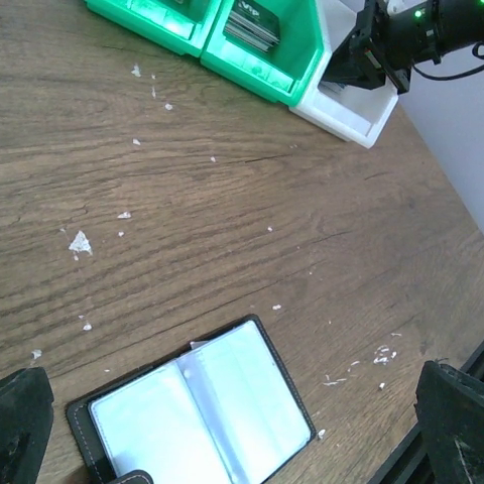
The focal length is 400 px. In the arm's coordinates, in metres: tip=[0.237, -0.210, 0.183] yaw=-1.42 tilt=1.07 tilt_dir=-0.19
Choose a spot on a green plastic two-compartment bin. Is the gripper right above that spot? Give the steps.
Green plastic two-compartment bin: pixel (177, 25)
Going straight down, the gripper lands at: (79, 441)
Gap right in the image ≈ 0.015 m
Gap up in the image ≈ 0.351 m
Image right, in the arm's axes = (cos(yaw), sin(yaw)) = (cos(-1.42), sin(-1.42)) = (0.150, -0.989)
Image up, in the arm's axes = (-sin(yaw), cos(yaw)) = (0.989, 0.150)
Move = gap right × image right + gap up × image up = 0.015 × (0.150, -0.989) + 0.351 × (0.989, 0.150) = (0.349, 0.038) m
Goal = tip + move = (0.237, -0.210) + (0.349, 0.038) = (0.586, -0.172) m
Length of the move = √(0.349² + 0.038²) = 0.351 m
Lined up (within 0.02 m)? 0.351 ≥ 0.02, so no
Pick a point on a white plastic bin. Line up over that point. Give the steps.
White plastic bin: pixel (354, 113)
Going straight down, the gripper lands at: (79, 441)
Gap right in the image ≈ 0.241 m
Gap up in the image ≈ 0.358 m
Image right, in the arm's axes = (cos(yaw), sin(yaw)) = (cos(-1.42), sin(-1.42)) = (0.150, -0.989)
Image up, in the arm's axes = (-sin(yaw), cos(yaw)) = (0.989, 0.150)
Move = gap right × image right + gap up × image up = 0.241 × (0.150, -0.989) + 0.358 × (0.989, 0.150) = (0.390, -0.185) m
Goal = tip + move = (0.237, -0.210) + (0.390, -0.185) = (0.627, -0.395) m
Length of the move = √(0.390² + (-0.185)²) = 0.432 m
Lined up already (within 0.02 m)? 0.432 ≥ 0.02, so no
